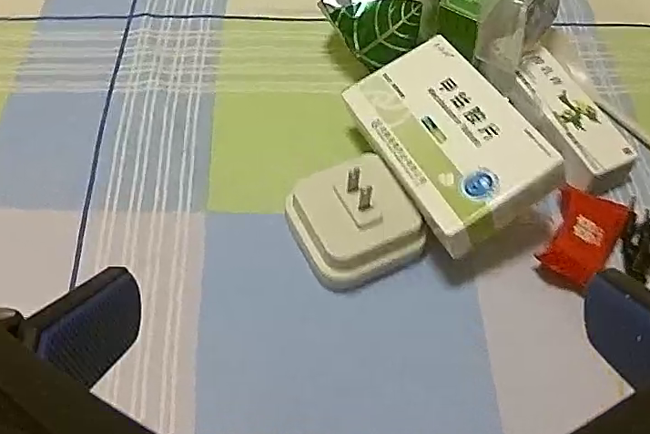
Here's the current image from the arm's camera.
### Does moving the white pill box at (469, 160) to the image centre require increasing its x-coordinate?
no

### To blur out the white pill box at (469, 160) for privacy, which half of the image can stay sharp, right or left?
left

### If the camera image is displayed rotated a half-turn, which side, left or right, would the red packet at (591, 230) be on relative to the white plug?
left

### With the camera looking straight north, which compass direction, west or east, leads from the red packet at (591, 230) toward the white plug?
west

